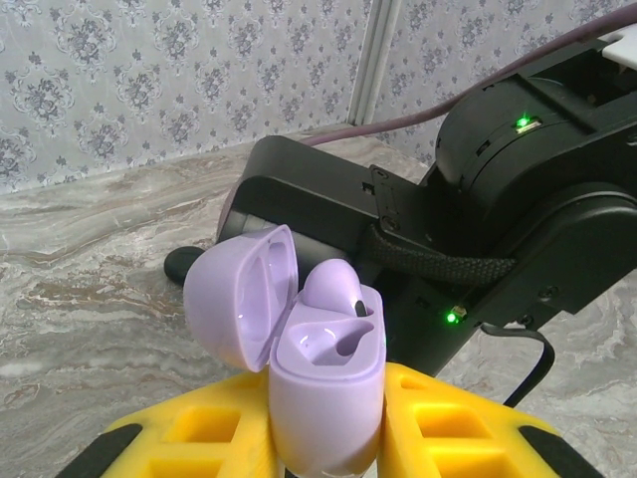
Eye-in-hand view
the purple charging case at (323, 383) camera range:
5.9cm
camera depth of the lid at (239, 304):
6.3cm
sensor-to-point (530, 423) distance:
6.2cm
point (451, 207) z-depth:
15.2cm
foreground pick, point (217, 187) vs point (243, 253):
Point (243, 253)
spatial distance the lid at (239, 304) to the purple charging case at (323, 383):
1.8cm
